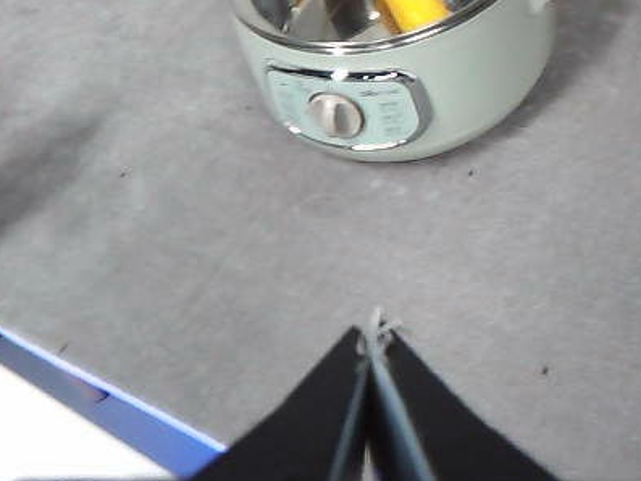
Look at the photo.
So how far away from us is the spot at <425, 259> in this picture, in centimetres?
That's 51 centimetres.
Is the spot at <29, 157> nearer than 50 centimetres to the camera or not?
No
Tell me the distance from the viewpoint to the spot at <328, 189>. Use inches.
It's about 22 inches away.
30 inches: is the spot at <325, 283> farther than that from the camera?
No
